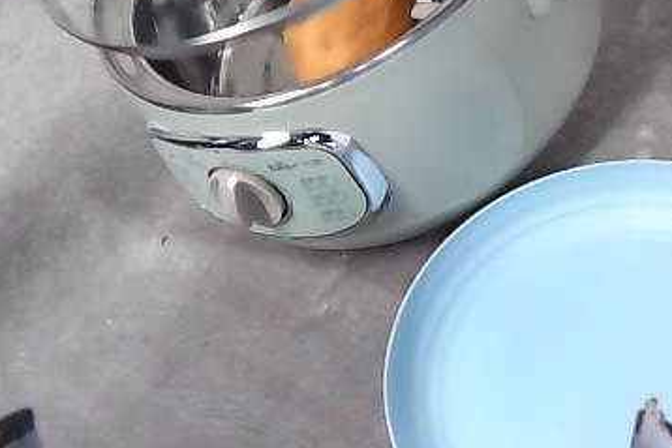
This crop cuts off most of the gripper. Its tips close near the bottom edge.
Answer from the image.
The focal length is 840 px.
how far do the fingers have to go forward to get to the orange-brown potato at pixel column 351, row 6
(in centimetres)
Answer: 31.3
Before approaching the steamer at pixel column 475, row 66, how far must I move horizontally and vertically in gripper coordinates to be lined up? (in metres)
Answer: 0.058 right, 0.024 up
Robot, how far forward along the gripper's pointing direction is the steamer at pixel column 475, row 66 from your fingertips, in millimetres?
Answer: 245
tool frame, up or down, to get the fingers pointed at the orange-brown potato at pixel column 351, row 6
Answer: up
